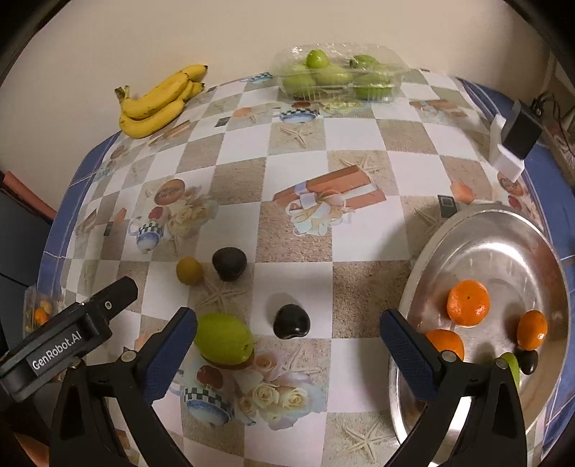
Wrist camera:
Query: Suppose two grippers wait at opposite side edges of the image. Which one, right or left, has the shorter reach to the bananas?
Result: left
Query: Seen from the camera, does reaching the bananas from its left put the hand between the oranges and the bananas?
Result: no
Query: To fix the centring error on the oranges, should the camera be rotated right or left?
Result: right
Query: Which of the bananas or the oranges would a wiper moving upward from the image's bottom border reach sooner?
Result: the oranges
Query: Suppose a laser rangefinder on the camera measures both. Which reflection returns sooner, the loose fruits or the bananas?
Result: the loose fruits
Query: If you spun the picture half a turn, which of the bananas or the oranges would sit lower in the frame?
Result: the bananas
